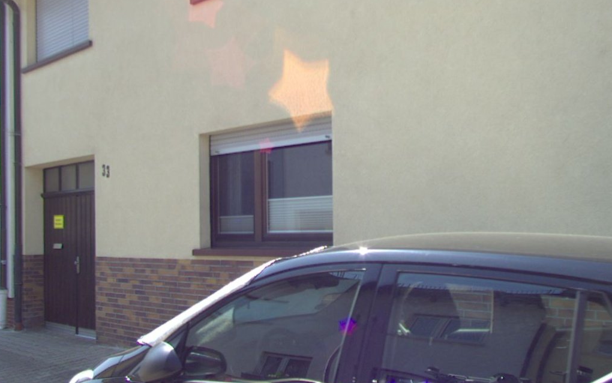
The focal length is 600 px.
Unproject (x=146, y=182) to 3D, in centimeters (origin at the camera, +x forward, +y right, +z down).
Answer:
(737, -197, -10)

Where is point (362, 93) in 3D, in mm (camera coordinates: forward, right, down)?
(5340, 496, -833)

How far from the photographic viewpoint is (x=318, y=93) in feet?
18.5

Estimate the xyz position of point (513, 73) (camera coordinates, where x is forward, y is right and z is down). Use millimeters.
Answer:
(4483, 1529, -842)

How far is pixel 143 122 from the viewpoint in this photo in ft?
24.5

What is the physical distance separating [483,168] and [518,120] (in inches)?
16.3

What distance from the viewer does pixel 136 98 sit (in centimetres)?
760

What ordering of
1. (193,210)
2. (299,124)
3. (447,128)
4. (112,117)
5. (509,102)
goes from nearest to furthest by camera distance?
(509,102), (447,128), (299,124), (193,210), (112,117)

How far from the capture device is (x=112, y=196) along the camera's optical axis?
790cm

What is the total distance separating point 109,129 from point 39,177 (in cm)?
256

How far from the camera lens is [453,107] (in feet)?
15.6

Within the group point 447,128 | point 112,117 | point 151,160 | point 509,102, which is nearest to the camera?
point 509,102

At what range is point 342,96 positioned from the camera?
5.48 metres

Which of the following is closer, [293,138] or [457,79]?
[457,79]

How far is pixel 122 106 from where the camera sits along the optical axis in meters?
7.83

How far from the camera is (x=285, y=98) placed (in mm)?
5890

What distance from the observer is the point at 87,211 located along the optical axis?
8.81 metres

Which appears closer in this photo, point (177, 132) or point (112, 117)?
point (177, 132)

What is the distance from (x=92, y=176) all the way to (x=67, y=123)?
81cm

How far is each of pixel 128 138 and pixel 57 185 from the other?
319 cm

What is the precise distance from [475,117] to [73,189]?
25.6 feet

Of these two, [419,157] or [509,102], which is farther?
[419,157]

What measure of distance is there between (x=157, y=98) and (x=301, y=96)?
7.57 feet
